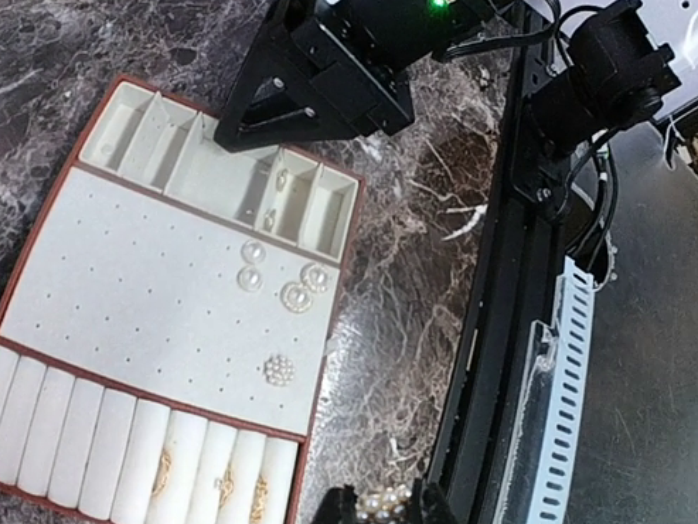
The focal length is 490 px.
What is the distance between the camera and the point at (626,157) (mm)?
around 494 mm

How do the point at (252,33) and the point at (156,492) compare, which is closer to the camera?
the point at (156,492)

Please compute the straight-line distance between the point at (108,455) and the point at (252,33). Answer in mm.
around 277 mm

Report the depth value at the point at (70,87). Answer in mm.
around 239 mm

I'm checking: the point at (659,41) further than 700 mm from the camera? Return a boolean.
false

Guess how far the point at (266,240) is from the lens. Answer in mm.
around 243 mm

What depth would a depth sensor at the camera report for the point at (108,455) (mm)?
around 178 mm

